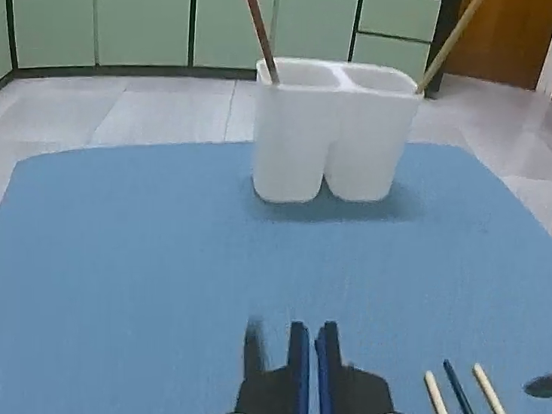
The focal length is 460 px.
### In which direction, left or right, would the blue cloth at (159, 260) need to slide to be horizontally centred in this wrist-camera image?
right

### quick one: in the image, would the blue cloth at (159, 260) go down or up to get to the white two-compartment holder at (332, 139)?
up

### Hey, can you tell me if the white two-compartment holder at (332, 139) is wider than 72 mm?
yep

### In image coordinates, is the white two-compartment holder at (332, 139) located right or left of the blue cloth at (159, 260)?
right

